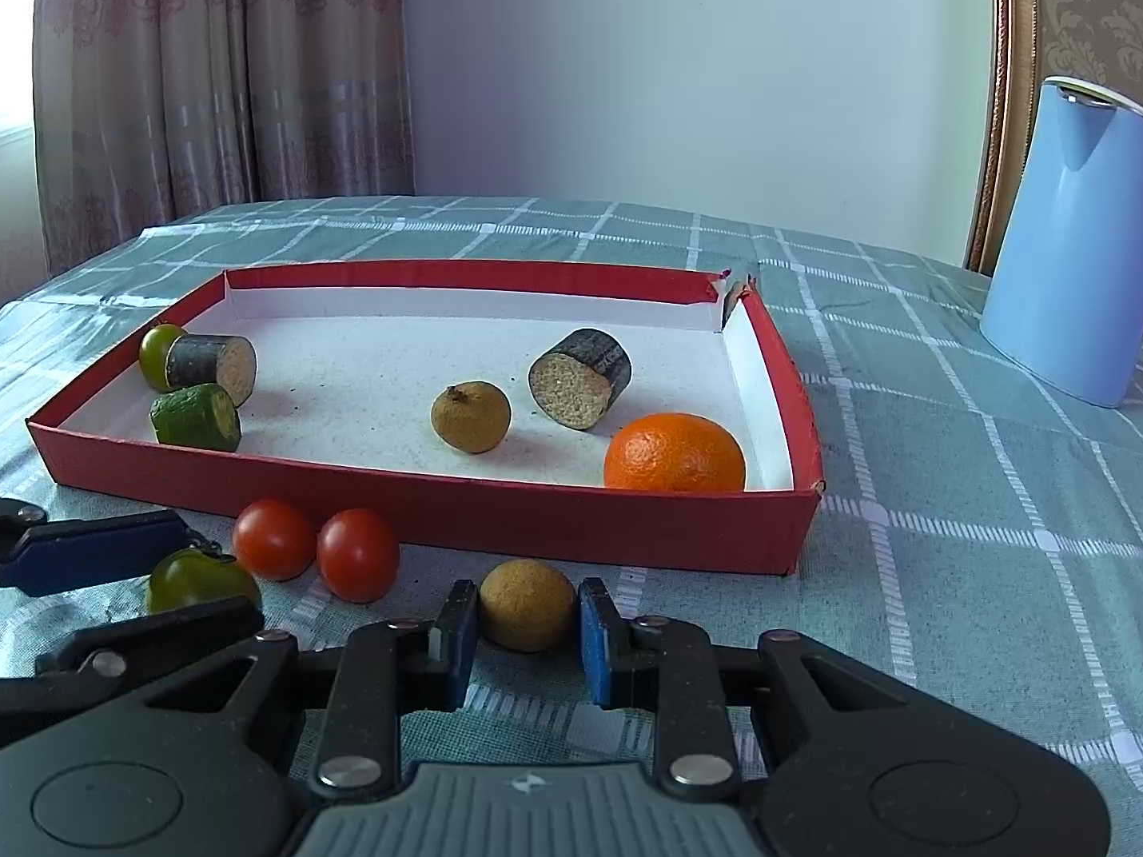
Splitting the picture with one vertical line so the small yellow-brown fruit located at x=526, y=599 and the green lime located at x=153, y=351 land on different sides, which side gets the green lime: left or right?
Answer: left
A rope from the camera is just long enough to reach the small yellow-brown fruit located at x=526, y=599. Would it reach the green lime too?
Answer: no
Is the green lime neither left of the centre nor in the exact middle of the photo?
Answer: no
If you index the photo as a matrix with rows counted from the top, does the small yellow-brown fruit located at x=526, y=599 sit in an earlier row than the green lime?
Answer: no
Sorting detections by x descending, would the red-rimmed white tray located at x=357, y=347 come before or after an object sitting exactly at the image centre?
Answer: after
